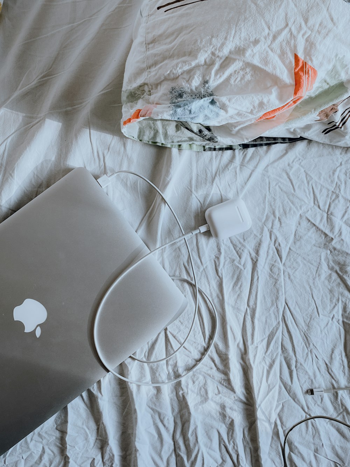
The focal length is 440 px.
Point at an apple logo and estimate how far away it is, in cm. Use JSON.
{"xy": [30, 315], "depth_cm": 58.0}
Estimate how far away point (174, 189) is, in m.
0.690
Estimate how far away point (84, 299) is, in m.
0.593
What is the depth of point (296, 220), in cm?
68.0
